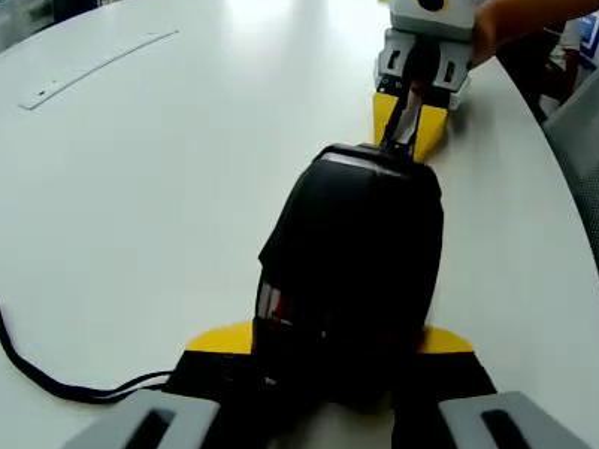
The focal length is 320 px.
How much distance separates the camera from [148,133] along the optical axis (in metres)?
0.227

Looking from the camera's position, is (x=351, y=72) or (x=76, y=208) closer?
(x=76, y=208)

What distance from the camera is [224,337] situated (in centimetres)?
10.2

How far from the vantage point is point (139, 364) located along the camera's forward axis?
117mm

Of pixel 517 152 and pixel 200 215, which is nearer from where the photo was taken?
pixel 200 215

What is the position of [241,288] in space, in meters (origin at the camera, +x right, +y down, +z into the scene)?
(-0.028, 0.031, 0.149)

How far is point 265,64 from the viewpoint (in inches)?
13.11

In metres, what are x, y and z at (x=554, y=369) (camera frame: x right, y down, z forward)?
(0.131, 0.086, 0.114)

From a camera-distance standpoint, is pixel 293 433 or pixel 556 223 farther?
pixel 556 223

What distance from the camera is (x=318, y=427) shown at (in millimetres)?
108

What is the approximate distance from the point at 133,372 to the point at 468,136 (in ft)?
1.026

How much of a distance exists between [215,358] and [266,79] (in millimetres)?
288

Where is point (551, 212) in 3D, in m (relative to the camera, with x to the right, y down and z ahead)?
(0.203, -0.003, 0.195)

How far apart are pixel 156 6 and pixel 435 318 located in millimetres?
883

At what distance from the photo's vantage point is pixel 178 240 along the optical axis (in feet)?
0.536

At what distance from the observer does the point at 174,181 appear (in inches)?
7.61

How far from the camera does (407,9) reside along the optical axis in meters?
0.210

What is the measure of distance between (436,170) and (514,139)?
0.141m

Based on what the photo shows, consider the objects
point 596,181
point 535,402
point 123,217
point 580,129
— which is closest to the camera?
point 535,402

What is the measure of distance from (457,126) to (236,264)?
24.8 cm

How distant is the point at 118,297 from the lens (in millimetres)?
137

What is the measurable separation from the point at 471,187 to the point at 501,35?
8.62 inches

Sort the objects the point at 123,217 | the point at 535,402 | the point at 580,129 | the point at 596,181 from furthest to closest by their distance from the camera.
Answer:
the point at 580,129 → the point at 596,181 → the point at 123,217 → the point at 535,402
